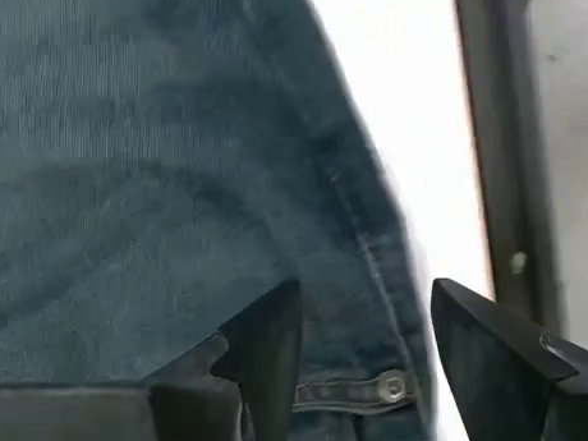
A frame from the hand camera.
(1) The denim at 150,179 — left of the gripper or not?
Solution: yes
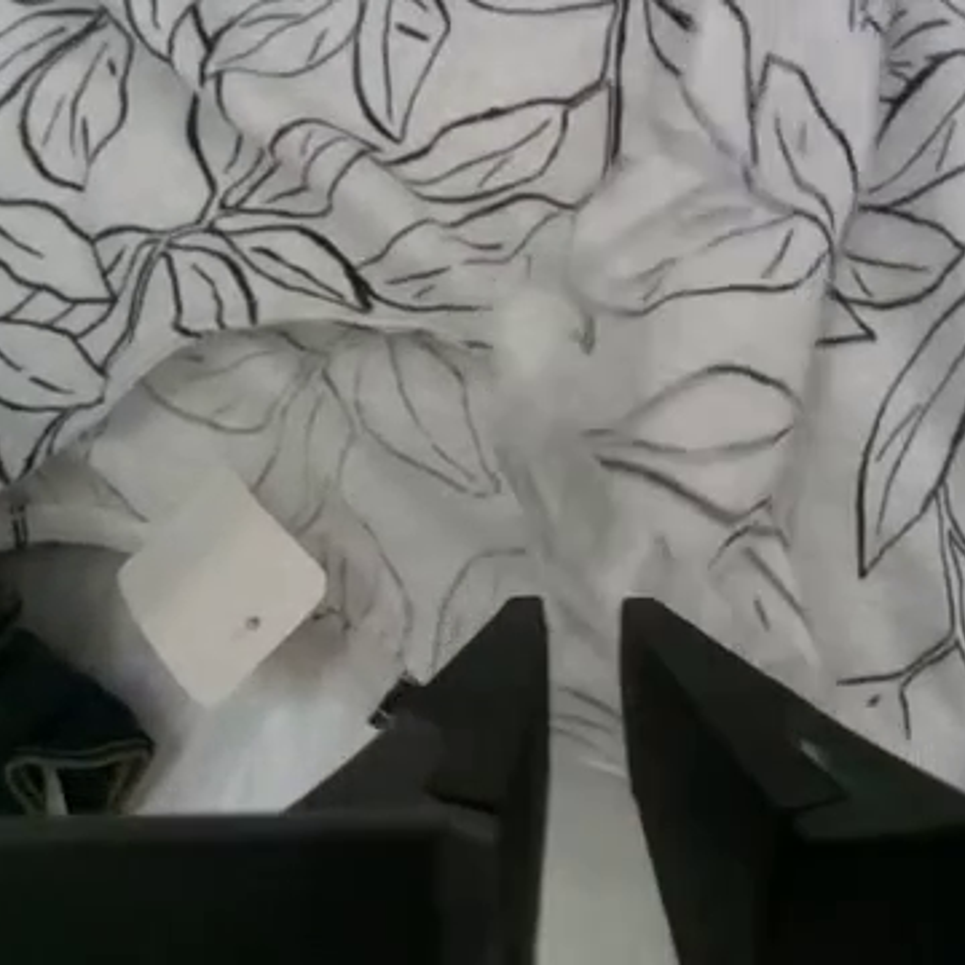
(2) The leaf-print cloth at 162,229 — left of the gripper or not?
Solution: yes
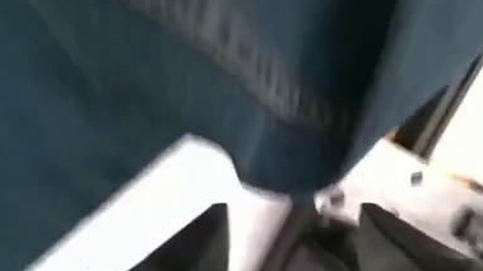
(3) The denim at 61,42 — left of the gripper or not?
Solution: yes
